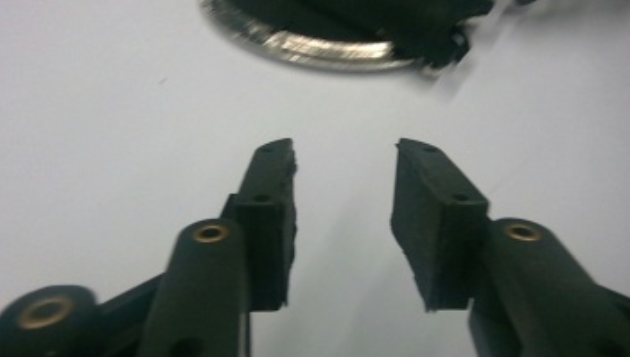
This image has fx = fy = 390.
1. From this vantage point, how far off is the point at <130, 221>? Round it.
7 inches, roughly.
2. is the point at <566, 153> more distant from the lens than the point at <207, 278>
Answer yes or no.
Yes
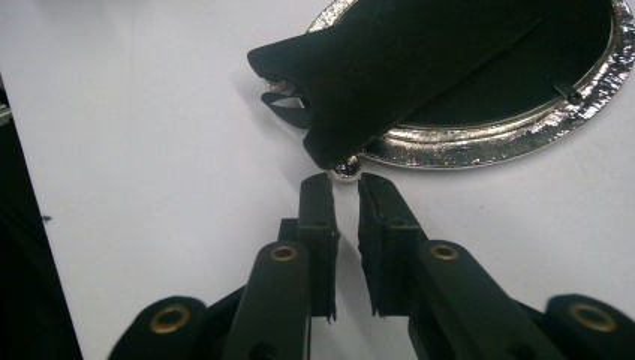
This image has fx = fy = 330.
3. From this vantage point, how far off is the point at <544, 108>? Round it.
5 inches, roughly.
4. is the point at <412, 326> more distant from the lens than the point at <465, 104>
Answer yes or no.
No
